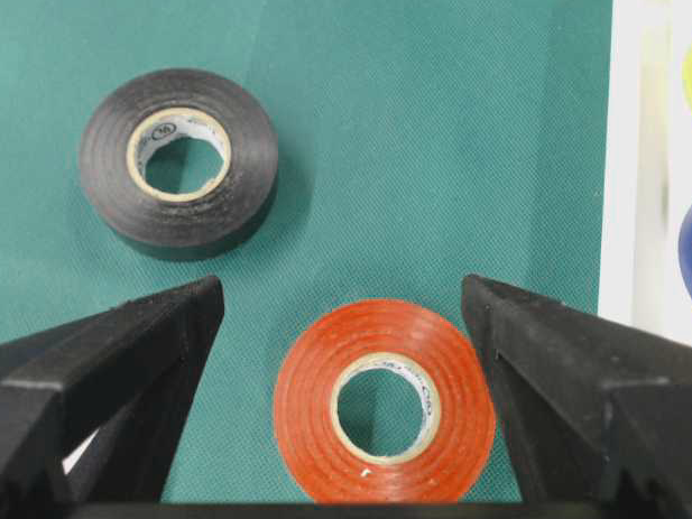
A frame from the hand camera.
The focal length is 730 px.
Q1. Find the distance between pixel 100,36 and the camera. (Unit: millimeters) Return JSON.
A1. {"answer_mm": 288}

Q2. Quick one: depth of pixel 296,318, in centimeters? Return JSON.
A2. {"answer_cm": 26.0}

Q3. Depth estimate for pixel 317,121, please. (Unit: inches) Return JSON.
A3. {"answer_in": 11.2}

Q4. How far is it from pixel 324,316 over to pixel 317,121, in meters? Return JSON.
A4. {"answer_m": 0.083}

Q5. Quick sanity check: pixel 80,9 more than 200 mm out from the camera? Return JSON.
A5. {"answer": true}

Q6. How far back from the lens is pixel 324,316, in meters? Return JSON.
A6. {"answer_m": 0.245}

